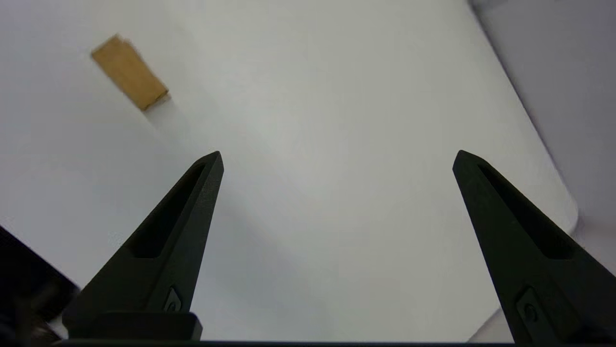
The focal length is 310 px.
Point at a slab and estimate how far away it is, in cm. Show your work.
Location: (129, 72)
Edge pixels: (116, 86), (145, 62)
Size in pixels = sqrt((145 - 116)^2 + (86 - 62)^2) = 38 px
True size ≈ 3.5 cm
Distance = focal length * true size / size in pixels = 310 * 3.5 / 38 = 28.6 cm
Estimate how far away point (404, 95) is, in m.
0.42
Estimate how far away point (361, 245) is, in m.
0.42
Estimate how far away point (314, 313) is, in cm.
40.6
